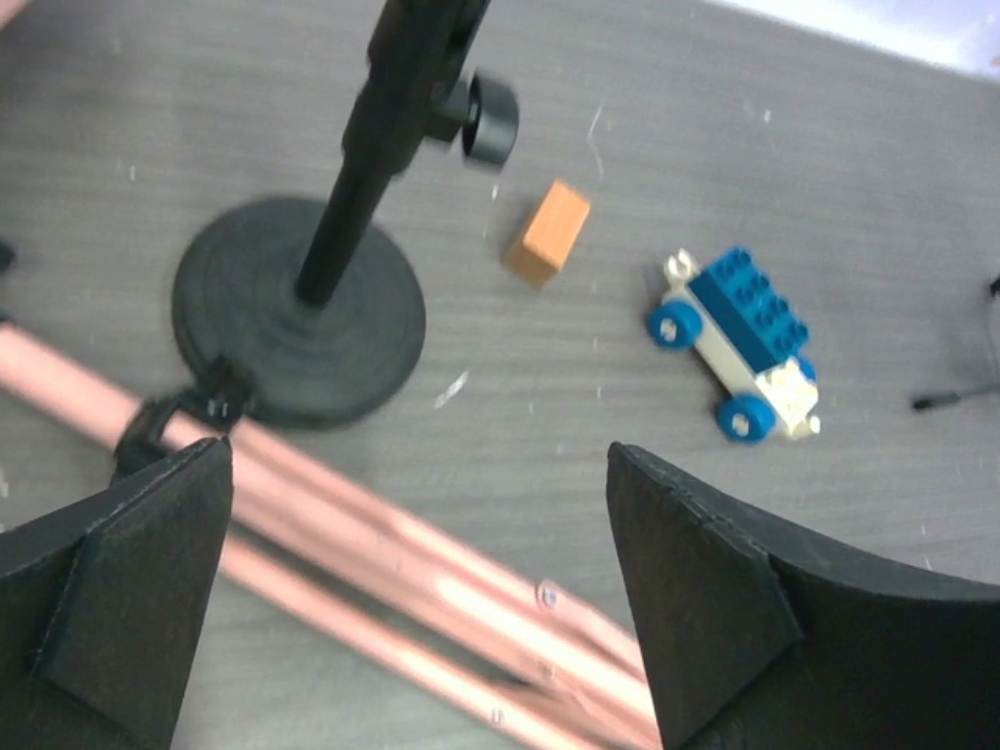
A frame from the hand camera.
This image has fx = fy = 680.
Prompt: Camera's-eye view: which sideways move, right or left, would risk hitting the black clamp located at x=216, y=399?
Response: left

Prompt: Reading the image from right to left, which do you come to first, the wooden block located at x=538, y=257 or the black clamp?
Response: the wooden block

